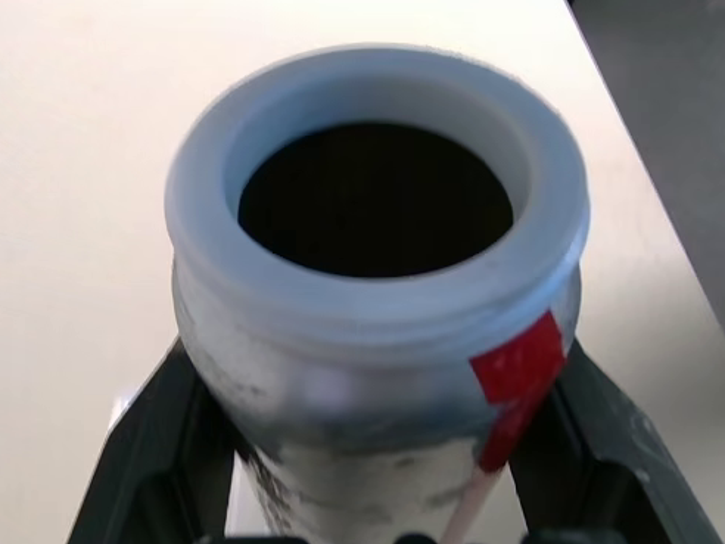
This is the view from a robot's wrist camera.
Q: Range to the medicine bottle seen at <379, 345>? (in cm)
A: 6.2 centimeters
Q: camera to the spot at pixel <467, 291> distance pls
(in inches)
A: 2.5 inches
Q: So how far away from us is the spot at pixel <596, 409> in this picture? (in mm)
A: 84 millimeters
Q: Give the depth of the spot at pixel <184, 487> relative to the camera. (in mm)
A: 79 millimeters
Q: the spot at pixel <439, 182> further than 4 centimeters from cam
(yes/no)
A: yes
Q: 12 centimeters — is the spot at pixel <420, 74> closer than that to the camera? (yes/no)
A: yes
